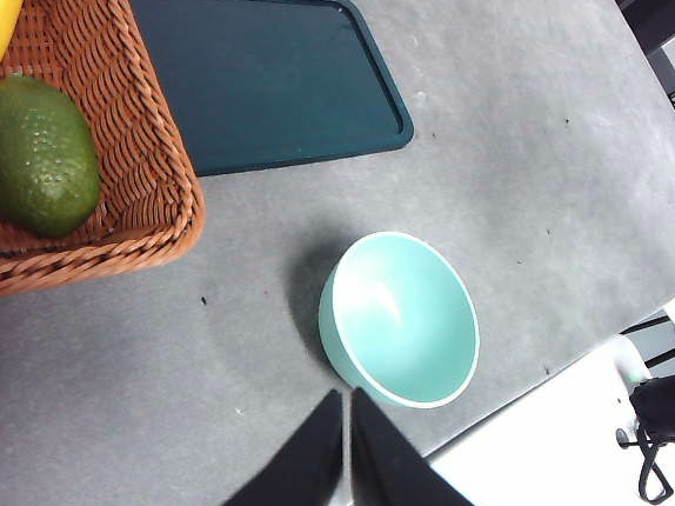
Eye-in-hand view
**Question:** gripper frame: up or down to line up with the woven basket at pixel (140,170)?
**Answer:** Up.

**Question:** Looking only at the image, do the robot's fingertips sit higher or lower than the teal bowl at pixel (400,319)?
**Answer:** Lower.

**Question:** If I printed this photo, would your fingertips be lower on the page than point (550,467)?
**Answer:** Nope.

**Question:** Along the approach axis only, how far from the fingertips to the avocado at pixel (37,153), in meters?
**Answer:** 0.152 meters.

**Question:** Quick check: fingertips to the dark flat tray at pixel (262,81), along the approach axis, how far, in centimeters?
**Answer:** 35.1 centimeters.

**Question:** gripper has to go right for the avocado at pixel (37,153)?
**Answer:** Nope.

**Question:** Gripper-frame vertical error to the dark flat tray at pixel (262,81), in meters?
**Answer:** Up: 0.067 meters.

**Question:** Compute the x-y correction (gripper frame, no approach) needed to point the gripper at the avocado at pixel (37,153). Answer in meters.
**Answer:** Left: 0.147 meters, then up: 0.037 meters.

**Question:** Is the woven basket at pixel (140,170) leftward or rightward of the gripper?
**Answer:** Left.

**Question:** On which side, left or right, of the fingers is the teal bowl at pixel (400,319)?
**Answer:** Right.

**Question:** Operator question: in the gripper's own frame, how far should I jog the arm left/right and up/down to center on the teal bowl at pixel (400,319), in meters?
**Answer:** Right: 0.041 meters, then down: 0.108 meters.

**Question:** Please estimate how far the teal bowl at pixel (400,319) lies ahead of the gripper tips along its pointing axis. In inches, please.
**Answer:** 10.9 inches.

